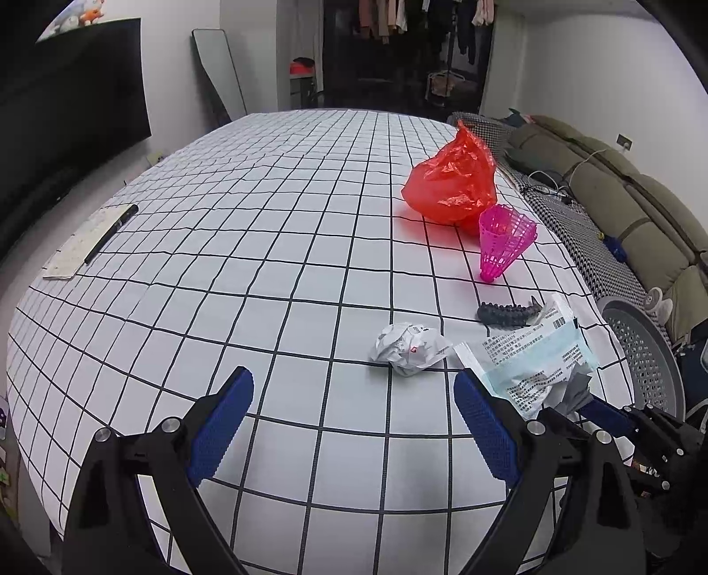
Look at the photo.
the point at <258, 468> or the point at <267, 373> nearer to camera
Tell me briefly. The point at <258, 468>, by the look of it.
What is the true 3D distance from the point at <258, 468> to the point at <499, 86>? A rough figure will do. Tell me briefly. About 418 cm, straight-line.
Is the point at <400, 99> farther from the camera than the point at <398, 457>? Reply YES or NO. YES.
